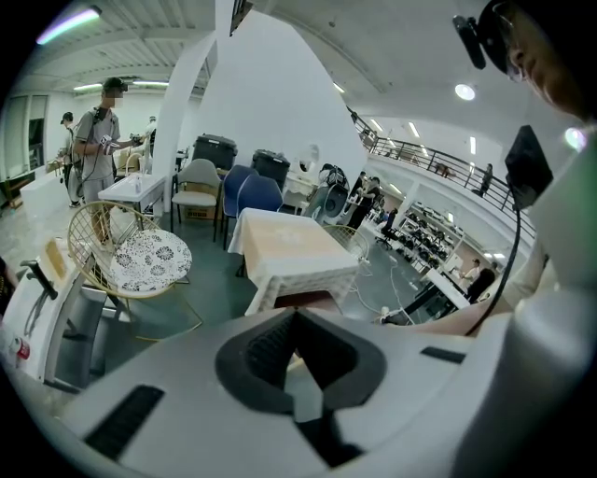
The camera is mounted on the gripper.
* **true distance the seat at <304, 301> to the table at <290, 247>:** 0.32 m
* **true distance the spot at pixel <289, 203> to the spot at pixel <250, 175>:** 1.71 m
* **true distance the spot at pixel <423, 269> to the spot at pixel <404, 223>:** 1.61 m
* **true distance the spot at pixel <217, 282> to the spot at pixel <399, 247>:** 5.22 m
